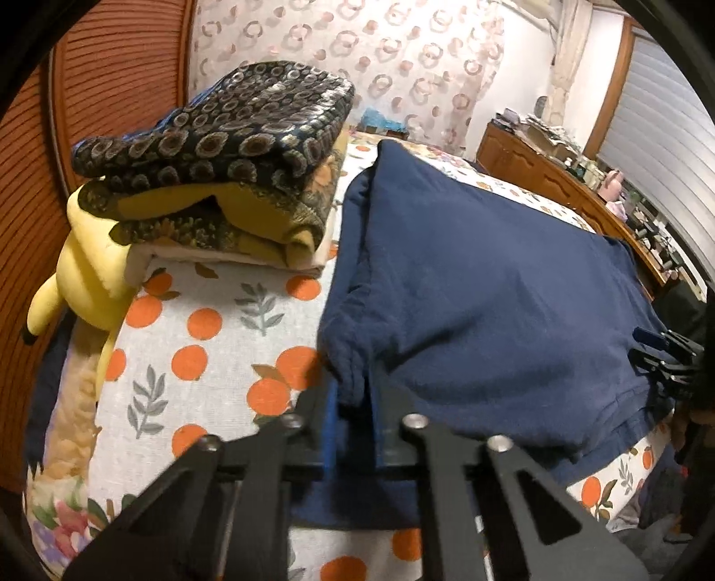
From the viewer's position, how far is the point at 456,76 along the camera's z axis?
146.4 centimetres

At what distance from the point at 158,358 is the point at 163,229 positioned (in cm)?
7.4

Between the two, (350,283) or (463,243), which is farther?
(463,243)

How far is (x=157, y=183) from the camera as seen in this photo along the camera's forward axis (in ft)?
0.368

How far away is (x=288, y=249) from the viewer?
147 mm

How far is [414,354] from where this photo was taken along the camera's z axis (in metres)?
0.136

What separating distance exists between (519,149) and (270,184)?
2125 millimetres

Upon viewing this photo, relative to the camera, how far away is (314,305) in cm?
15.6

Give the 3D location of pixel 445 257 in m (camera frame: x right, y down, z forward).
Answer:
(0.063, -0.027, 0.181)

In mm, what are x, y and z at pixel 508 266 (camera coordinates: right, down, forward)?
(125, -25, 196)

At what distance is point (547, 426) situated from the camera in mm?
116

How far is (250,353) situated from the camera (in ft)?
0.422

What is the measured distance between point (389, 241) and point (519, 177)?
1.989 m

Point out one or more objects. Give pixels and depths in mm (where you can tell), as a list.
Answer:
- yellow plush toy [85,277]
- bed [233,322]: 138 mm

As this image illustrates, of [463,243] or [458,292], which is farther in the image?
[463,243]

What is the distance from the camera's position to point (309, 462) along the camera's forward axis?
2.47 inches

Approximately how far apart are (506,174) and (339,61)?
148.2cm

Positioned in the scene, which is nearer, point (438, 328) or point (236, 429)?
point (236, 429)
